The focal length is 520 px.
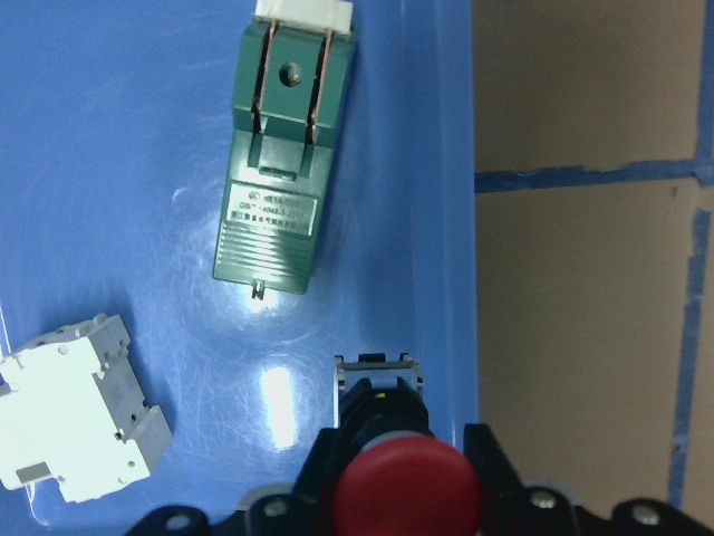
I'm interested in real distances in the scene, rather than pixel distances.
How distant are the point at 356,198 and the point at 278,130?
0.189 ft

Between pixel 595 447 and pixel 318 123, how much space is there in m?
0.235

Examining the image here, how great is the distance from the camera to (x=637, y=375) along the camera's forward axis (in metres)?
0.285

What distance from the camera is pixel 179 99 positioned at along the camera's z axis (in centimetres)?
24.1

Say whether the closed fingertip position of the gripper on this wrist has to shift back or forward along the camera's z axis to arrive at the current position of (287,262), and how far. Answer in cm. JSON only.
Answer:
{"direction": "forward", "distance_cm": 7.0}

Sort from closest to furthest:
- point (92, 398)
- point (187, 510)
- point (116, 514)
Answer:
point (187, 510)
point (92, 398)
point (116, 514)

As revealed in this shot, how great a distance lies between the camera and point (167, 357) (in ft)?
0.874

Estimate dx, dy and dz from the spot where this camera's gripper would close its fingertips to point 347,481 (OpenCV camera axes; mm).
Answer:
(-15, -9, -42)

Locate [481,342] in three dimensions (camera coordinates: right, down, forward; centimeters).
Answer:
(6.5, 3.8, 27.5)

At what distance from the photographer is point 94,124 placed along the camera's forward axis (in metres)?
0.241

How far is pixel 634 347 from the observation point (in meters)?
0.281

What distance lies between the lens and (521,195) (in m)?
0.261

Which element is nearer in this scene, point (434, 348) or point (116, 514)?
point (434, 348)

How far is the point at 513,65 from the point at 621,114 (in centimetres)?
6.0

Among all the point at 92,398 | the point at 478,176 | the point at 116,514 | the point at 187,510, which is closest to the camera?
the point at 187,510

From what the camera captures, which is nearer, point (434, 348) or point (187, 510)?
point (187, 510)

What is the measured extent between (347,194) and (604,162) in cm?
13.0

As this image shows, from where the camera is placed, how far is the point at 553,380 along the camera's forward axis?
28.3cm

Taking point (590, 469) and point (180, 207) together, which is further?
point (590, 469)

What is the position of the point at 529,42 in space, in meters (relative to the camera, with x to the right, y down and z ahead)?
(0.081, -0.108, 0.246)

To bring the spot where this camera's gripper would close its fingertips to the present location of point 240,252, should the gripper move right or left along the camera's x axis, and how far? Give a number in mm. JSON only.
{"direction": "left", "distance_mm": 65}

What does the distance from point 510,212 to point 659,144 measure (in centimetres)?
8.2

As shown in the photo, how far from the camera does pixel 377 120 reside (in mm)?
247

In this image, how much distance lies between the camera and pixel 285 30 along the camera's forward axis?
20.1 centimetres

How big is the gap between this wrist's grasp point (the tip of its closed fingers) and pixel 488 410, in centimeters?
13.8

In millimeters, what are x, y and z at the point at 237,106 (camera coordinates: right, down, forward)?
(-48, -64, 201)

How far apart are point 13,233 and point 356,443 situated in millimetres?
208
